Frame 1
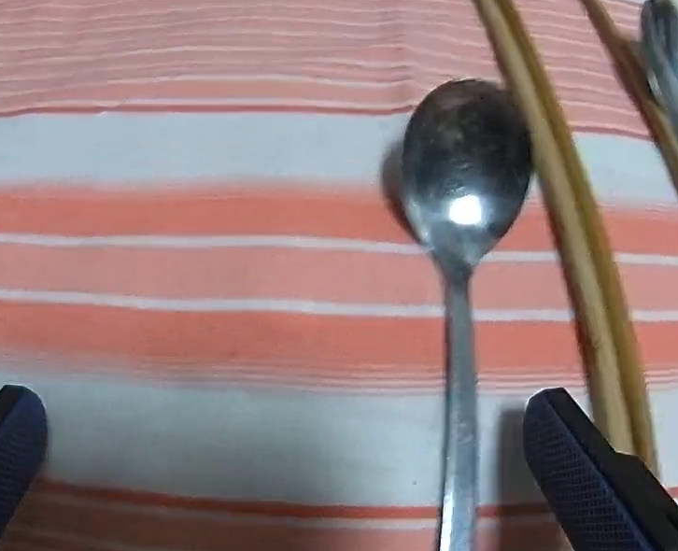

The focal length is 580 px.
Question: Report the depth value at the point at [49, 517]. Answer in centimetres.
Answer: 10.4 cm

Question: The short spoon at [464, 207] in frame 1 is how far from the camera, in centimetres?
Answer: 13.0 cm

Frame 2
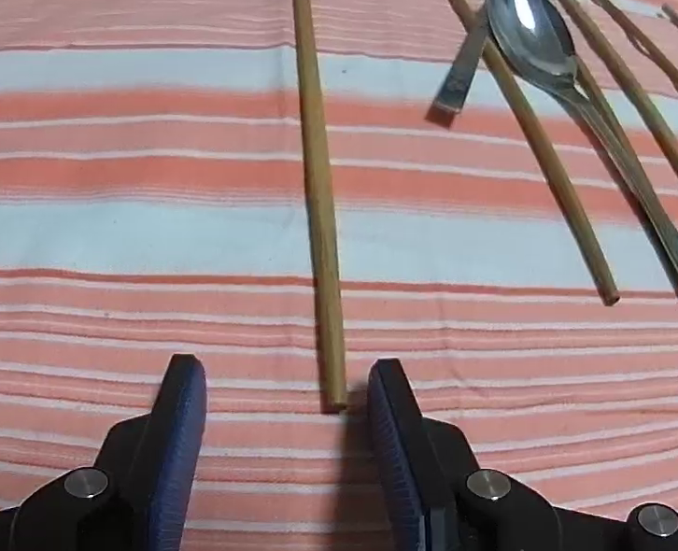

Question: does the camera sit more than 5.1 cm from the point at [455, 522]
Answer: Yep

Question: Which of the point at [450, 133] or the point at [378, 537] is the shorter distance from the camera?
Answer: The point at [378, 537]

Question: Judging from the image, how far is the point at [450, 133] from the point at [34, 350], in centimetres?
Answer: 14.6 cm

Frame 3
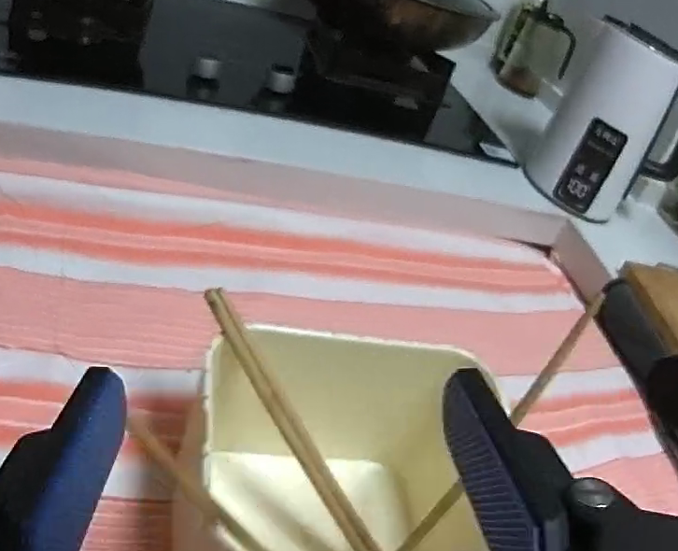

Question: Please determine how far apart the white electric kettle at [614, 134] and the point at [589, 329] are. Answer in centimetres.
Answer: 23.3 cm

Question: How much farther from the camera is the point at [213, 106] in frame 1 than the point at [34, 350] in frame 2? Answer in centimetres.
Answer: 3.6 cm

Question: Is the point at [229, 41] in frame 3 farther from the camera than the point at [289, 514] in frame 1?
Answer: Yep

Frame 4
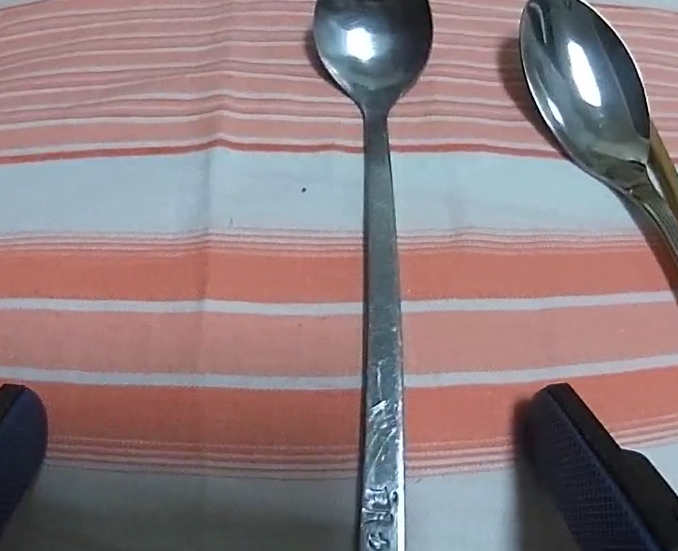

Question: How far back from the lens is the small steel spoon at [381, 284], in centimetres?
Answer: 12.7 cm

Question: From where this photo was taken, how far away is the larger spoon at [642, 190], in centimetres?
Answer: 14.5 cm

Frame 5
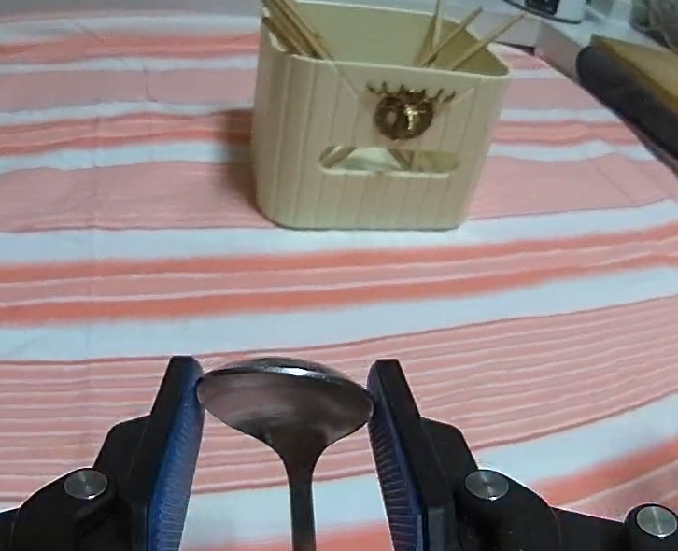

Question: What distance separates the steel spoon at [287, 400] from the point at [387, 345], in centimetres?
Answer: 22.3 cm

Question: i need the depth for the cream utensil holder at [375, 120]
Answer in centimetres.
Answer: 34.6 cm

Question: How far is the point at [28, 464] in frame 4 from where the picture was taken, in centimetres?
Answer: 9.5 cm

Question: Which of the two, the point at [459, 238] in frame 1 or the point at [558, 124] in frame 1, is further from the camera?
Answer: The point at [558, 124] in frame 1

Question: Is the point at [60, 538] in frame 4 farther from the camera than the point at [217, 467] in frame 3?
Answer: Nope

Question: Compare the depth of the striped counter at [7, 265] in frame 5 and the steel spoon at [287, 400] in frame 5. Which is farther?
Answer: The striped counter

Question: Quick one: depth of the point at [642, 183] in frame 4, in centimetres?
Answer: 14.6 cm

